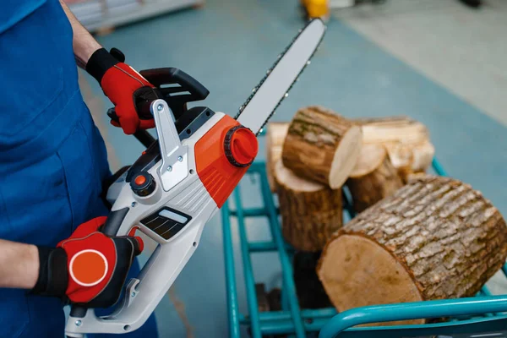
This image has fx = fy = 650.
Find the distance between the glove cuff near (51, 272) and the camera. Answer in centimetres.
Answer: 94.8 cm.
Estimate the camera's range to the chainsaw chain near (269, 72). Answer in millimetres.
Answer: 1311 mm.
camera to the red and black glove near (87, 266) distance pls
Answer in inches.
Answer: 38.1 in.
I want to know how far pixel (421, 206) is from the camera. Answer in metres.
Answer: 1.331 m.
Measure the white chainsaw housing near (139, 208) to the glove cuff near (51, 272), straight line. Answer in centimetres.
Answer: 18.0 cm.
